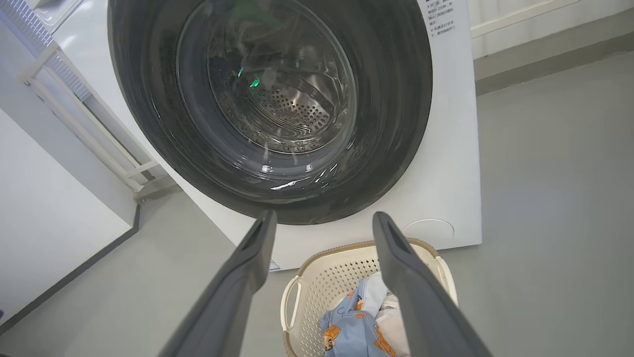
Q1. Give the depth of the point at 177,199 relative to the camera. Answer in cm. Just the number.
A1. 144.4

Q2. Say the depth of the point at 57,124. Answer in cm. Just the number.
A2. 117.0

Q3. I want to know how far the point at 57,124 is from the point at 416,109. Answer in cm. Just the number.
A3. 166.2

Q4. Along the viewing direction, how far away is the point at 280,134? Answer in cm. Just the number.
A4. 47.5

Q5. Please determine how far apart the point at 177,199 and the point at 137,168 are. Answer in cm. Just the number.
A5. 32.1

Q6. how far away is the point at 148,179 from the camera in this shot
Answer in cm. Just the number.
A6. 154.9

